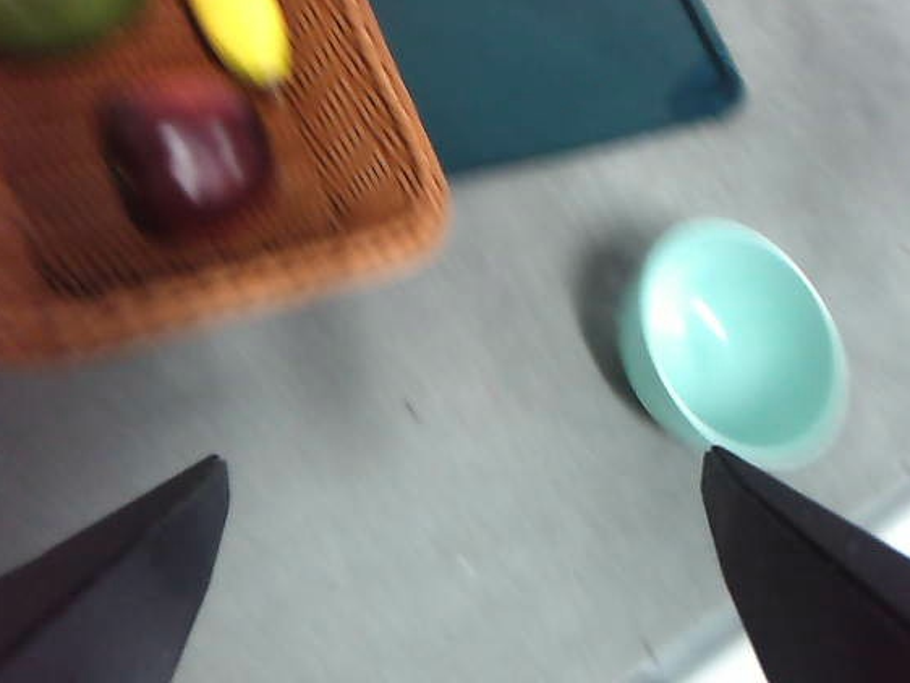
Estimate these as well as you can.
- Set the gripper width for the green bowl: how wide is it, in meters? Round it. Return JSON.
- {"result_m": 0.13}
- quick check: the glossy dark maroon plum or the green bowl closer to cam? Return JSON.
- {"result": "glossy dark maroon plum"}
- Camera-to-basket range, in meters? Round it. Return JSON.
- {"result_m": 0.30}
- I'd like to know the width of the glossy dark maroon plum. In meters, please. Round it. Return JSON.
- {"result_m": 0.06}
